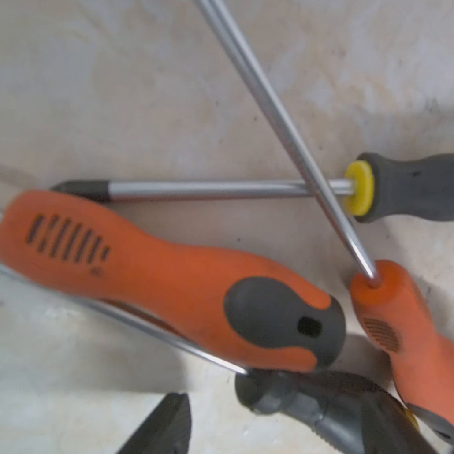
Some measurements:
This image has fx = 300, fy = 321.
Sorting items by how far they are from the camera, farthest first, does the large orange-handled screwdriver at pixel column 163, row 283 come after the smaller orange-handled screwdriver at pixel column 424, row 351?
yes
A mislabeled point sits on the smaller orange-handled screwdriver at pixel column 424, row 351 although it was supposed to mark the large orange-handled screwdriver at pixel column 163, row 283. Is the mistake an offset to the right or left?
right
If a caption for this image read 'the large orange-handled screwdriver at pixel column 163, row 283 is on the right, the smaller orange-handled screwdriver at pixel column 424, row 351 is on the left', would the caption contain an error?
yes
